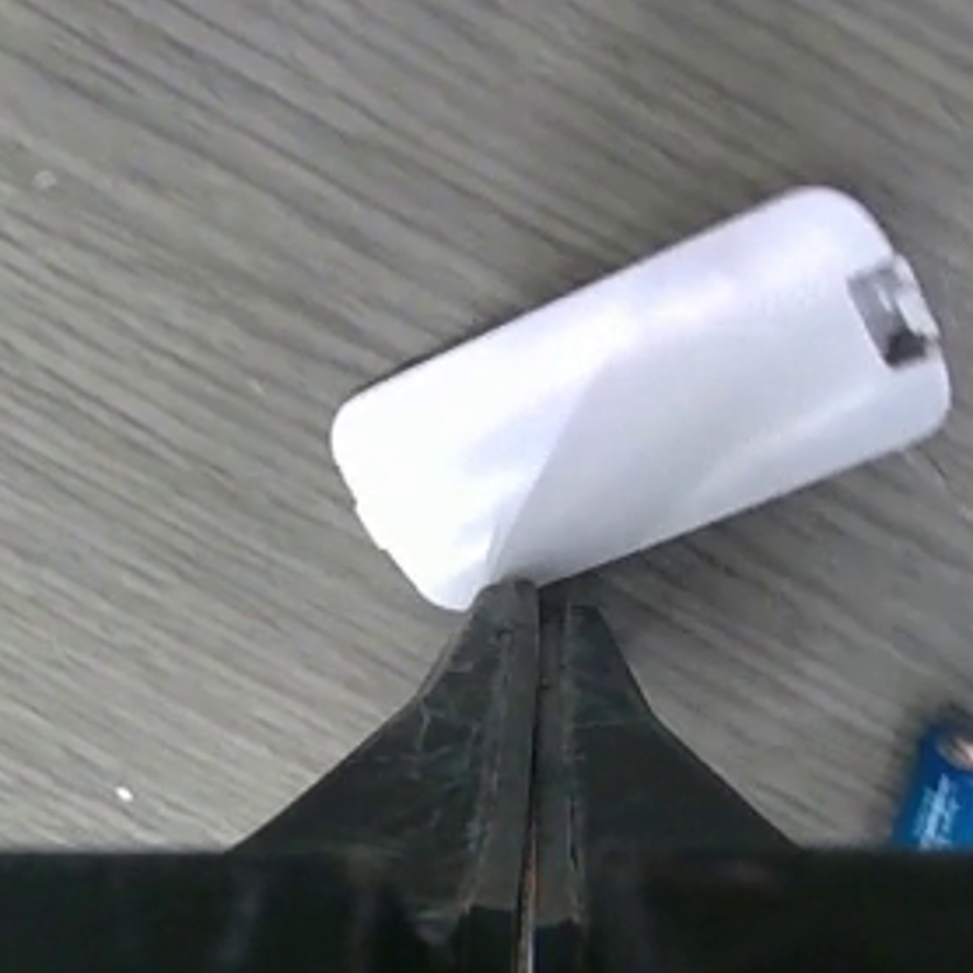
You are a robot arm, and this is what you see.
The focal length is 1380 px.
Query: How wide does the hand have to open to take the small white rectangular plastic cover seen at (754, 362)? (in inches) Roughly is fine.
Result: It measures about 1 in.
